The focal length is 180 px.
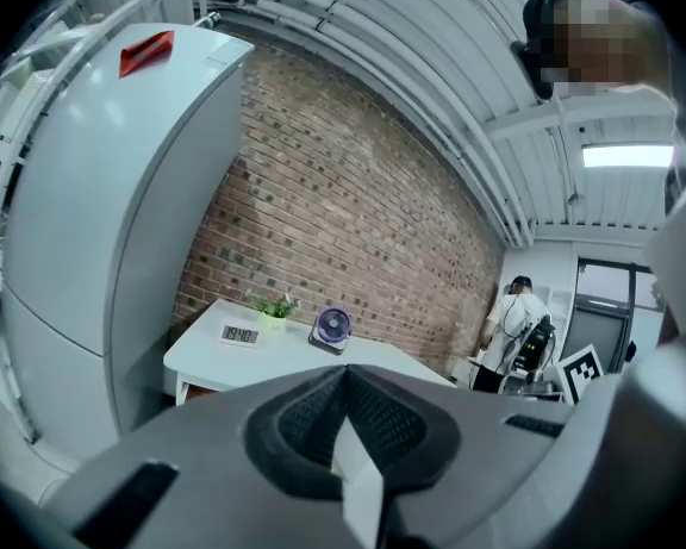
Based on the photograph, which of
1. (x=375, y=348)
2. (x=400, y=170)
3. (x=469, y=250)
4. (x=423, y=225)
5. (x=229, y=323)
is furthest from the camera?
(x=469, y=250)

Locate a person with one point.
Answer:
[517,313]

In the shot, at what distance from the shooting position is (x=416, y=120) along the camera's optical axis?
1.211 metres

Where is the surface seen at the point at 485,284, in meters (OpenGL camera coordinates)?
(1.852, -0.114, -1.979)

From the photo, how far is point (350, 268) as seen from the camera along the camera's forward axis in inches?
43.28

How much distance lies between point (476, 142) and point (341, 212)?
1.421 meters

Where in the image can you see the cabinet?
(93, 213)

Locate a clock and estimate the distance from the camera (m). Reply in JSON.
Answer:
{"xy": [239, 334], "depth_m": 0.481}

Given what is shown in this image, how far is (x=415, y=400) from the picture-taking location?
0.059 m

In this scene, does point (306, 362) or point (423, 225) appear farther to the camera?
point (423, 225)

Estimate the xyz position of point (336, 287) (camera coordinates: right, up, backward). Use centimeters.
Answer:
(-3.9, -7.9, -107.4)

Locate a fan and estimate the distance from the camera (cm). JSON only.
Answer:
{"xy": [332, 329], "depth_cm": 73.1}

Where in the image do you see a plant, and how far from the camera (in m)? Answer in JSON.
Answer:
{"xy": [275, 311], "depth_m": 0.694}

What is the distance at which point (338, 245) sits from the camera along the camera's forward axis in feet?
3.446

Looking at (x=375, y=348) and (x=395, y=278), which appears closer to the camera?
(x=375, y=348)

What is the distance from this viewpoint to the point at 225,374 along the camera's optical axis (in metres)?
0.343

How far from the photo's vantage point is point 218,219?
759 mm

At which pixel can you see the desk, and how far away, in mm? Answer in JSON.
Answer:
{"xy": [275, 351], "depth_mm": 553}

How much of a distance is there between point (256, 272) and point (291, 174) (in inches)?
21.71

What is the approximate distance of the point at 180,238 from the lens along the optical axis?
0.530m

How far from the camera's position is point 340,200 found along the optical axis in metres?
1.020

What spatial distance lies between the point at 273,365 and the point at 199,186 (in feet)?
2.153

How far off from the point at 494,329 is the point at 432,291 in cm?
60.0
